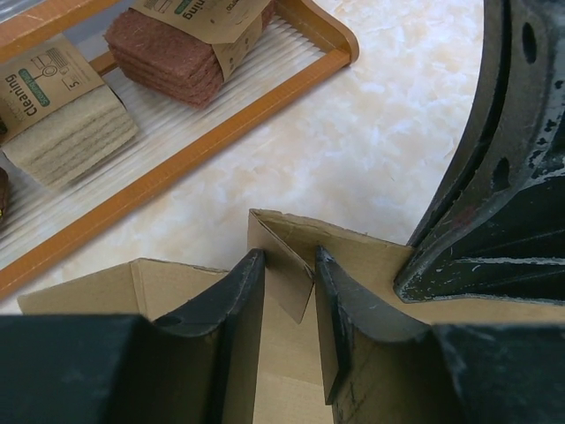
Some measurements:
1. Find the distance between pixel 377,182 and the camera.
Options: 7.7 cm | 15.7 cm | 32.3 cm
32.3 cm
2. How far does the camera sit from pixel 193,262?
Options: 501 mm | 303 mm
303 mm
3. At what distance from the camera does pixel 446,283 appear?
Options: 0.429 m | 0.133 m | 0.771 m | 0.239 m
0.133 m
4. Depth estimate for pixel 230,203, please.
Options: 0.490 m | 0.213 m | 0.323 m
0.323 m
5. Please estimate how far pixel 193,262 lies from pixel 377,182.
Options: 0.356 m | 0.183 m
0.183 m
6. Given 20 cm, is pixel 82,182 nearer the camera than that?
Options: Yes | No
No
